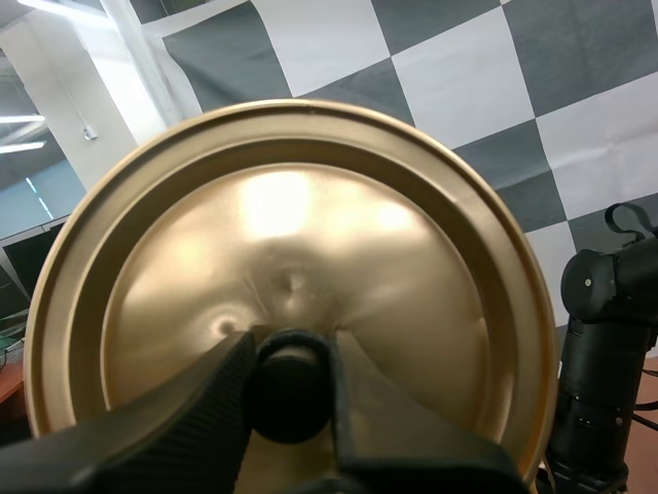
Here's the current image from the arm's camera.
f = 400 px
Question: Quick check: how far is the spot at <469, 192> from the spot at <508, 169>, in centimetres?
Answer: Approx. 49.1 centimetres.

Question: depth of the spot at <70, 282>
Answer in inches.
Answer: Approx. 5.5 inches.

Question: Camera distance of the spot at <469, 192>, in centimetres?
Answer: Approx. 14.4 centimetres.

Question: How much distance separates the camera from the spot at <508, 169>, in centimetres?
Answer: Approx. 58.1 centimetres.

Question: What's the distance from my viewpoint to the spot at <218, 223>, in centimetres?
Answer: Approx. 14.5 centimetres.

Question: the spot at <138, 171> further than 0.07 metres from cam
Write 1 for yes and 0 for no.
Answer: 1

